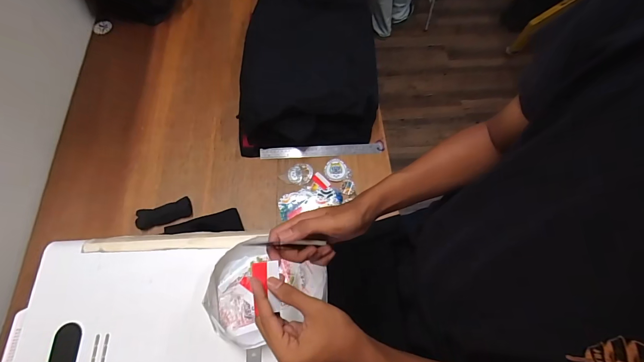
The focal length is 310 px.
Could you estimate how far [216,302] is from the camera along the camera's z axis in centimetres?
51.3

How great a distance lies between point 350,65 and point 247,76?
12.47 inches

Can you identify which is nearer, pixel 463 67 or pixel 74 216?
pixel 74 216

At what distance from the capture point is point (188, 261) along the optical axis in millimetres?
548

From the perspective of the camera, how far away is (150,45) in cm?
98.7

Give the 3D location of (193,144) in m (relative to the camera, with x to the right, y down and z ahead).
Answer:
(-0.351, -0.099, 0.841)

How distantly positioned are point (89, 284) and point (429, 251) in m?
0.575

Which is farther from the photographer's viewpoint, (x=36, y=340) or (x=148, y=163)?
(x=148, y=163)

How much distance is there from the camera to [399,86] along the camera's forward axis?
1899 millimetres

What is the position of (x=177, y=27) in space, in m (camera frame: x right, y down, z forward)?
(-0.473, -0.501, 1.007)

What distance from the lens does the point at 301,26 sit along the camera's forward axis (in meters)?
0.944

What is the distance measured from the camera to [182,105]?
2.935 ft

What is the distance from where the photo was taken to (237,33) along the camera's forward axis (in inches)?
39.67

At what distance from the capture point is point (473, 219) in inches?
15.69

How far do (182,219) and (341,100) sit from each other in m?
0.483

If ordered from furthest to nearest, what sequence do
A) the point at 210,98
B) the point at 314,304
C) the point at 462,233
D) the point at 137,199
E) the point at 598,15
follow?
the point at 598,15 → the point at 210,98 → the point at 137,199 → the point at 462,233 → the point at 314,304

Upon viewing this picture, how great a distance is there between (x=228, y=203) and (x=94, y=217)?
0.336m

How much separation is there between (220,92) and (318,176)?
16.31 inches

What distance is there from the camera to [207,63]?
3.181 ft

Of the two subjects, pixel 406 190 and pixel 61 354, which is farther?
pixel 61 354

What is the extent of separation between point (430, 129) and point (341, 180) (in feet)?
4.055

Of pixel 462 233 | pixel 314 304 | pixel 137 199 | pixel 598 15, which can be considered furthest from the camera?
pixel 598 15

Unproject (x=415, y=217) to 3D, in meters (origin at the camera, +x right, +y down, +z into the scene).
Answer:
(0.176, 0.070, 0.583)
